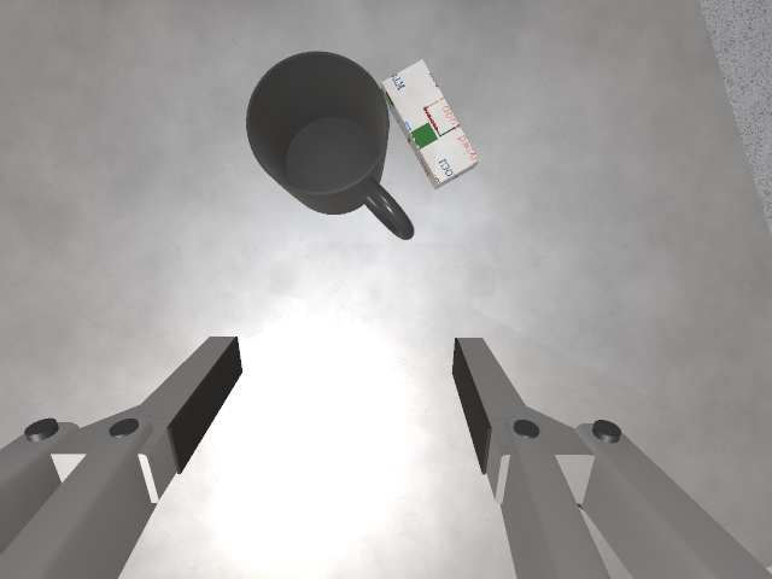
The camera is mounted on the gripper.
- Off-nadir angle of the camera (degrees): 1
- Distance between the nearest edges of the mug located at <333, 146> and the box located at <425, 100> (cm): 2.0
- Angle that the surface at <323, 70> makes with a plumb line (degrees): 1
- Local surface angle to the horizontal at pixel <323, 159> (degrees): 0
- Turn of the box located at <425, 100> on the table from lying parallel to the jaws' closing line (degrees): 60
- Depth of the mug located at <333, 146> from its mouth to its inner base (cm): 7.4
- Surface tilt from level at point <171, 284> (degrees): 0
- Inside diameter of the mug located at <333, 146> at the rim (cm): 7.6
